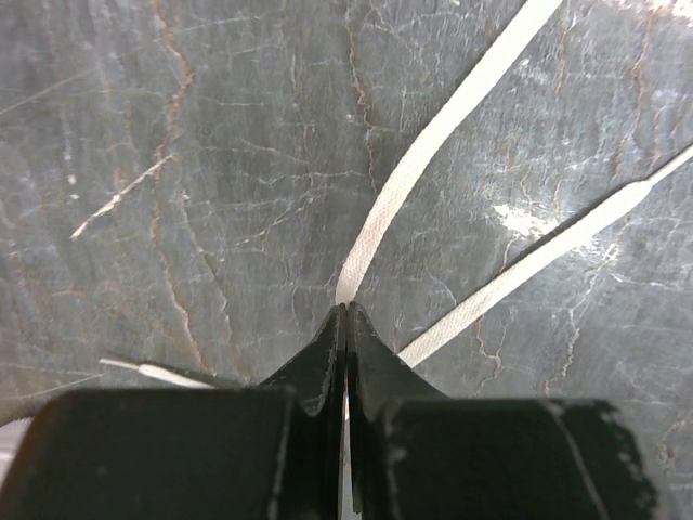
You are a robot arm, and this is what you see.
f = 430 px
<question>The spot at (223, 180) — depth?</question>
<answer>Around 16.2 centimetres.</answer>
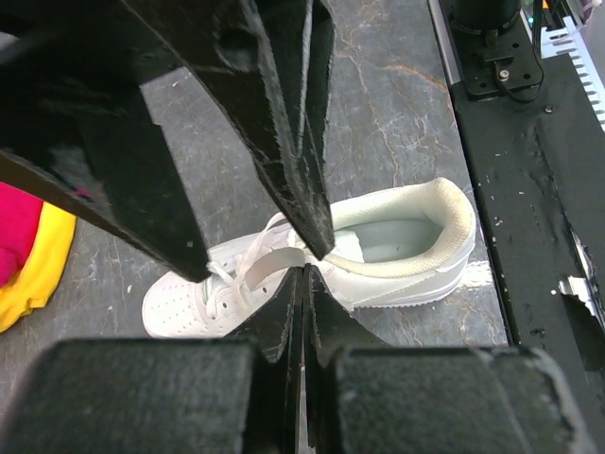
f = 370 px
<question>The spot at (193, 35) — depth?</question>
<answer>Around 6.8 centimetres.</answer>
